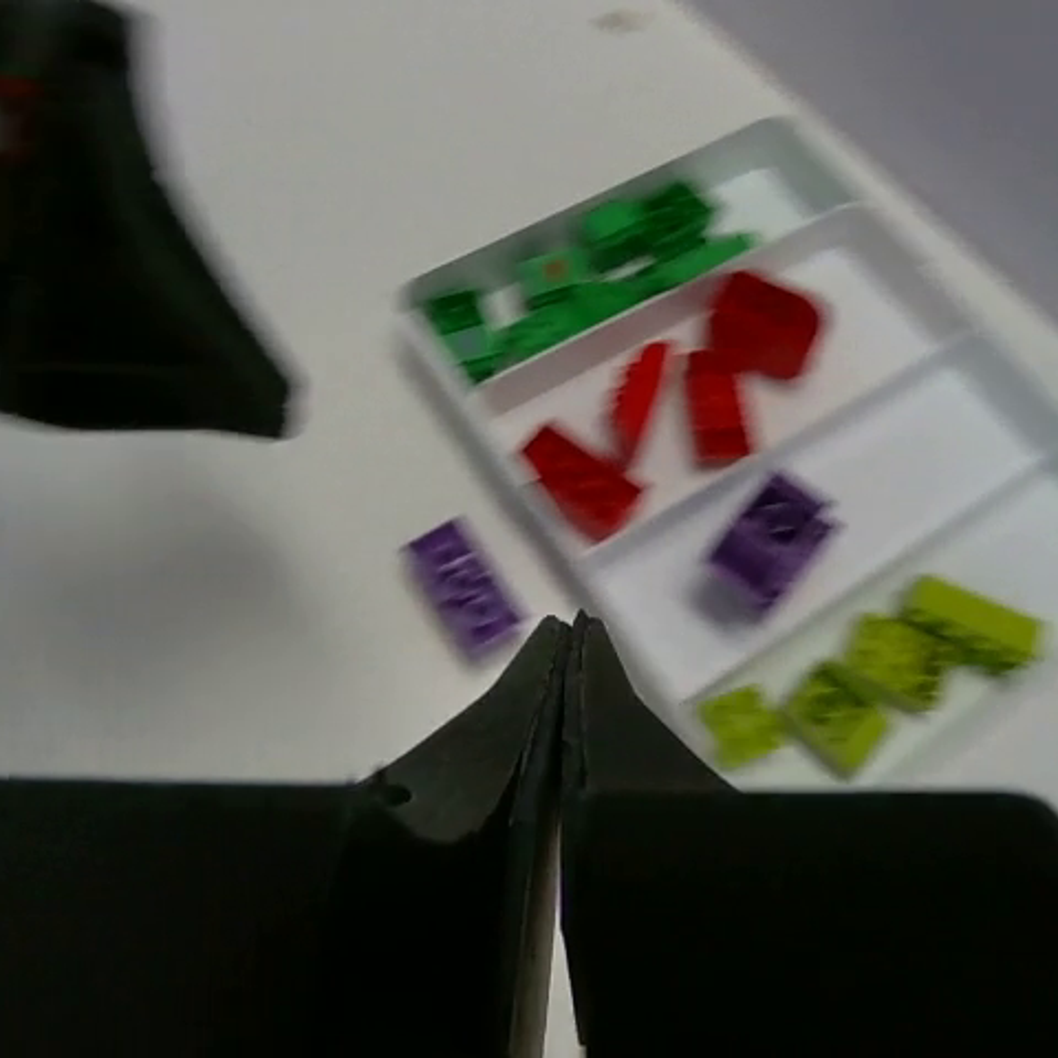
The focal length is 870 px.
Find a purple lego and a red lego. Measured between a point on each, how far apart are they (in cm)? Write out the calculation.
Purple lego: pixel (459, 583), depth: about 40.9 cm
Red lego: pixel (768, 325), depth: about 45.1 cm
Difference in the image plane: about 20.3 cm
Depth difference = 45.1 - 40.9 = 4.2 cm
Distance = sqrt(difference in the image plane^2 + depth difference^2) = sqrt(20.3^2 + 4.2^2) = 20.7 cm
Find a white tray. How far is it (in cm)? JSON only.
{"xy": [953, 472], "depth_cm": 47.1}
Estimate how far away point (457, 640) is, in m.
0.417
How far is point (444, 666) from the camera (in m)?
0.413
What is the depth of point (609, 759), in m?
0.086
